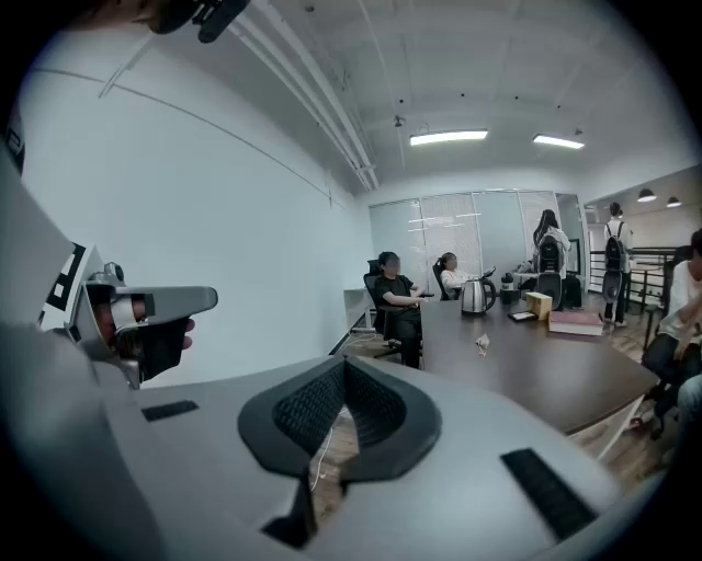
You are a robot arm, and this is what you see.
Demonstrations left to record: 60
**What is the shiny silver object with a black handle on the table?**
Kettle

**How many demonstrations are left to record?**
60 demonstrations

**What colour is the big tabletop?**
Dark brown

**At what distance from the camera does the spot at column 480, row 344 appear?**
Roughly 1.8ft from the viewpoint.

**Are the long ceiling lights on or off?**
On

